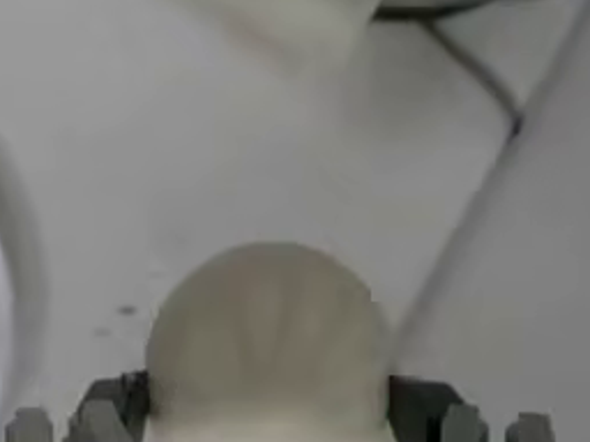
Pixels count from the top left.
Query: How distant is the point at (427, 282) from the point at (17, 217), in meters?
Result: Around 0.310 m
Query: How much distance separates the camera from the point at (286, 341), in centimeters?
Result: Around 23.3 cm
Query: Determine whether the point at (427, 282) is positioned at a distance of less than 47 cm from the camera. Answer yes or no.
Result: No
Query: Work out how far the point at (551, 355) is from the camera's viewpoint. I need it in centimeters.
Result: Around 58.4 cm
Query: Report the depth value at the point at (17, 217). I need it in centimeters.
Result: Around 45.2 cm
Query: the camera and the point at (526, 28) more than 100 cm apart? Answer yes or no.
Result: No
